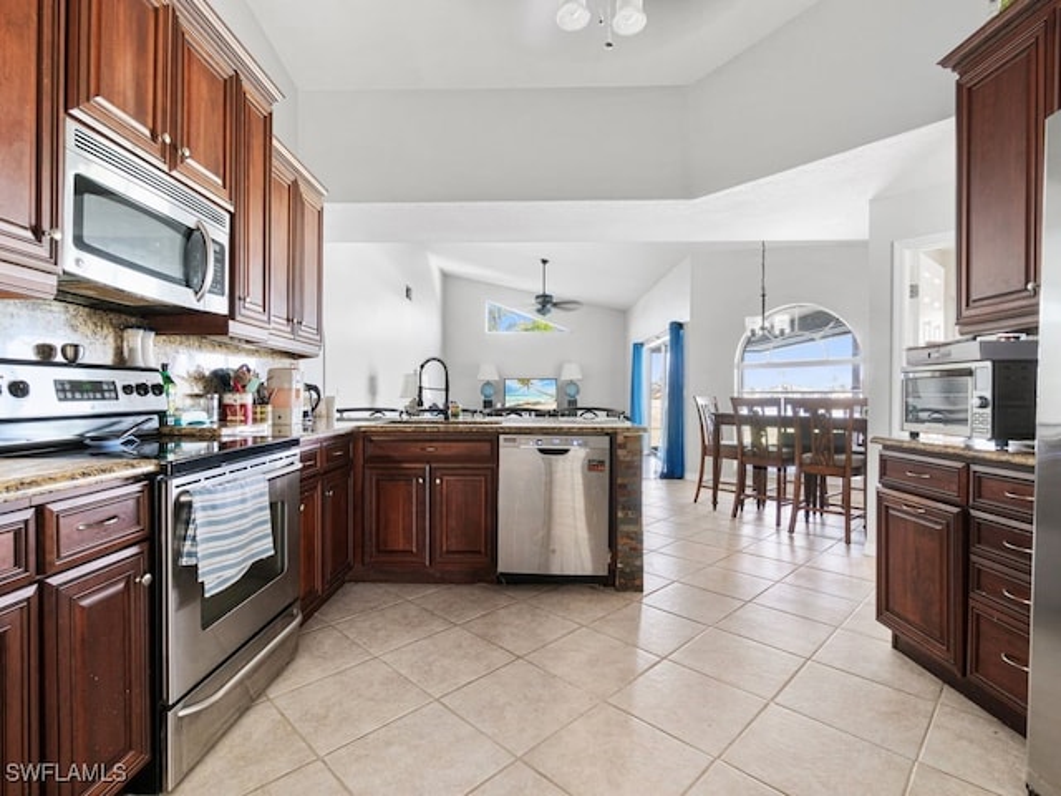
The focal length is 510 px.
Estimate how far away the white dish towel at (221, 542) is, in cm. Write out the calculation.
Edges: (221, 477), (221, 593)
Actual size ≈ 33.1 cm
Size in pixels = 593 - 477 = 116 px
Depth = focal length · actual size / size in pixels = 510 · 33.1 / 116 = 145.5 cm
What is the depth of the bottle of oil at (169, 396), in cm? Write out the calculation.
Edges: (166, 363), (174, 423)
Actual size ≈ 25.4 cm
Size in pixels = √((174 - 166)² + (423 - 363)²) = 61 px
Depth = focal length · actual size / size in pixels = 510 · 25.4 / 61 = 212.4 cm
